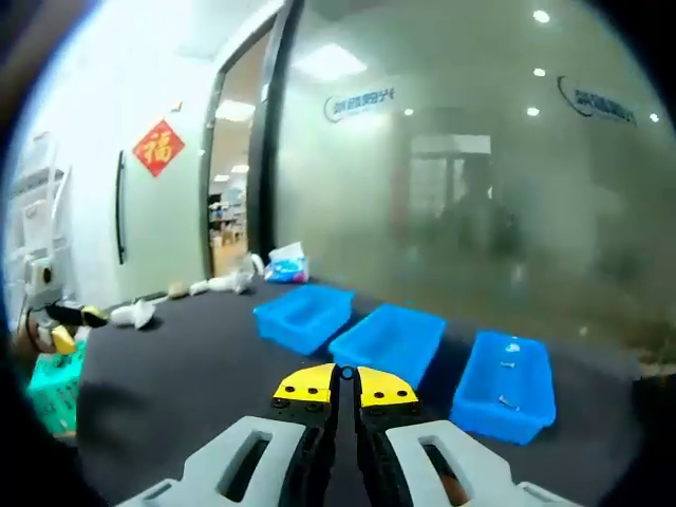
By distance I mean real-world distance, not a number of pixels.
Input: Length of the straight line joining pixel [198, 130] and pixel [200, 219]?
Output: 27.5 inches.
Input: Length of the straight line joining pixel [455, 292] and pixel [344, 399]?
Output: 13.0 inches.
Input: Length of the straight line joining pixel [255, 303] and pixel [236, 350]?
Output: 7.5 inches.
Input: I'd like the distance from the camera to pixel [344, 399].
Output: 9.4 inches.
